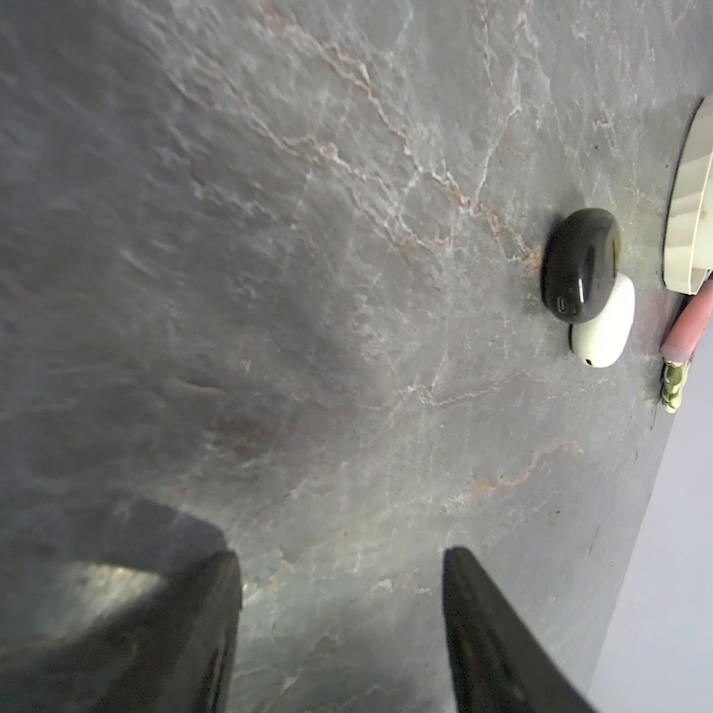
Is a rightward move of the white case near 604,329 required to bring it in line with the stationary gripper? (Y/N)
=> N
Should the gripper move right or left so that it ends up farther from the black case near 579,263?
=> Left
